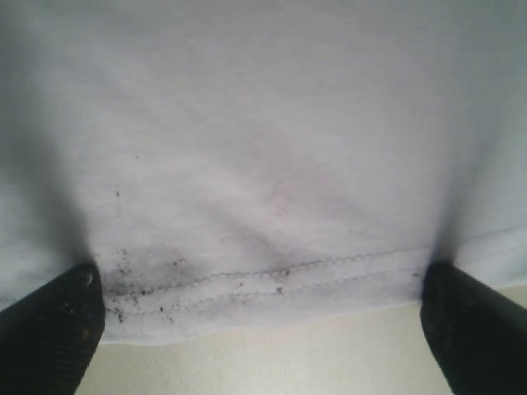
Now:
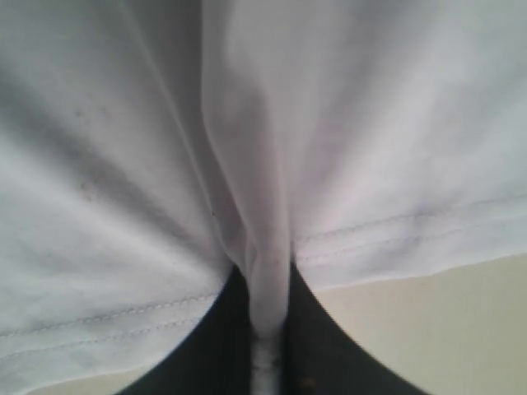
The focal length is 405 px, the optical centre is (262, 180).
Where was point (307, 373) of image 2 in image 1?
on the gripper
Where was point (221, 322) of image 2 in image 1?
on the gripper
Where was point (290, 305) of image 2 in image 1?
on the gripper
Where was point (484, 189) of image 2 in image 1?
out of view
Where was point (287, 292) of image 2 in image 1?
on the gripper
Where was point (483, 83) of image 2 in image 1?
out of view
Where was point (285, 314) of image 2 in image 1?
on the gripper
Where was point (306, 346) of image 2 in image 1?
on the gripper
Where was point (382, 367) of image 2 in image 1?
on the gripper
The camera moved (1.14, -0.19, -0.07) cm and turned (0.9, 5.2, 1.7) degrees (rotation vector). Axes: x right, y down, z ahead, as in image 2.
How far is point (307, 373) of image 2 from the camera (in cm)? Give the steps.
In image 1: it moves with the camera, so can't triangulate
Depth by eye: about 6.6 cm
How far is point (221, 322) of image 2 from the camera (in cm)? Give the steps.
In image 1: it moves with the camera, so can't triangulate
Depth by eye: about 8.4 cm
